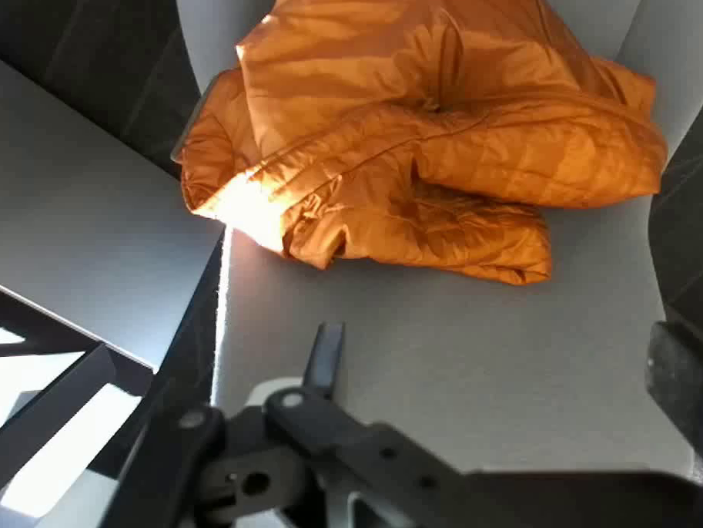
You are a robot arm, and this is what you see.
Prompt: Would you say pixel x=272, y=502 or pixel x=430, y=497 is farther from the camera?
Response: pixel x=272, y=502

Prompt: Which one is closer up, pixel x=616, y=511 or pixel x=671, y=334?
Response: pixel x=616, y=511

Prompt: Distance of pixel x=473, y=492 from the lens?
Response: 8.0 cm

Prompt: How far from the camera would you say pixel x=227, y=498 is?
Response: 11.2 cm

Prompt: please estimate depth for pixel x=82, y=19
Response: 108.8 cm

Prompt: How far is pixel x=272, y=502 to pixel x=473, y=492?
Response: 5.2 cm

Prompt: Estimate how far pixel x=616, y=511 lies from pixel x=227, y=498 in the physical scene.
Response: 7.1 cm

